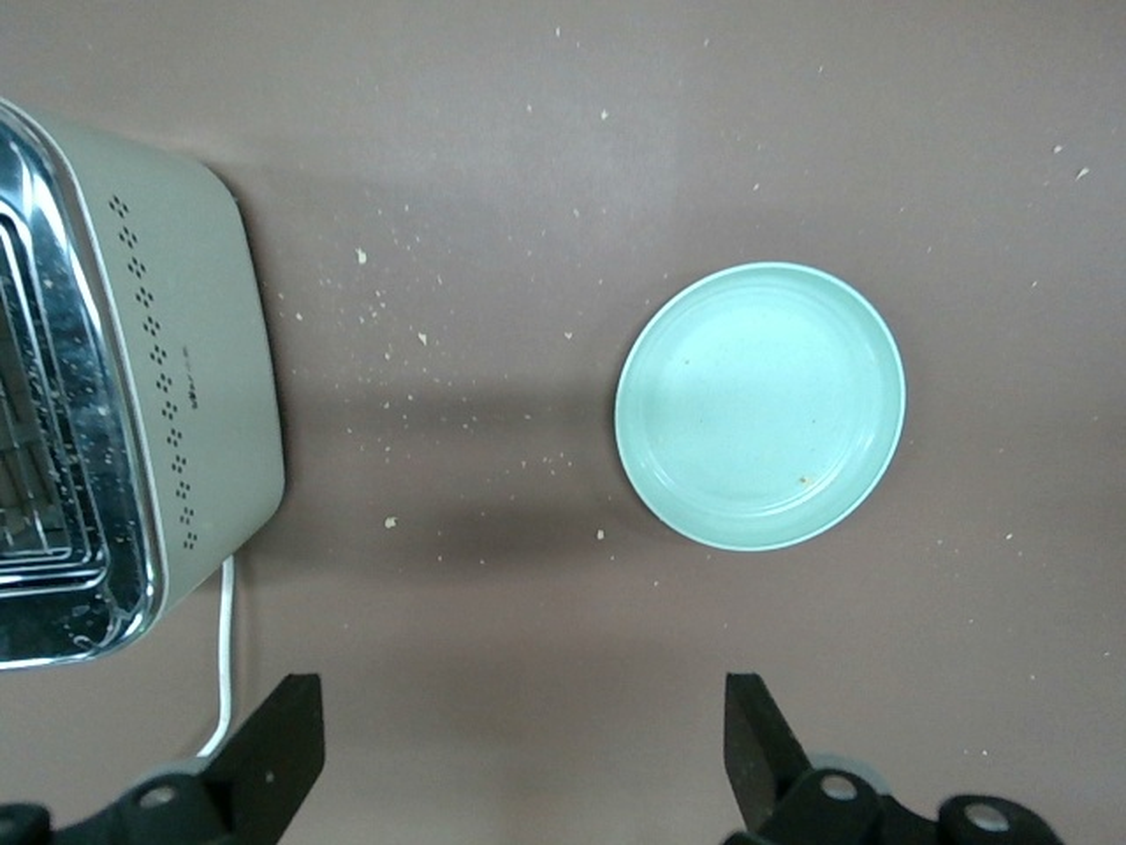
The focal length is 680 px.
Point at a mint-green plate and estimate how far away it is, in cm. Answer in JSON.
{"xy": [764, 391], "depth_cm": 47.6}
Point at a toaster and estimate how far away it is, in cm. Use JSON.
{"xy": [143, 435], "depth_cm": 29.8}
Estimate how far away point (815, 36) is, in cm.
42.7
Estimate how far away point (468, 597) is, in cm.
50.6
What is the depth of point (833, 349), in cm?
46.9
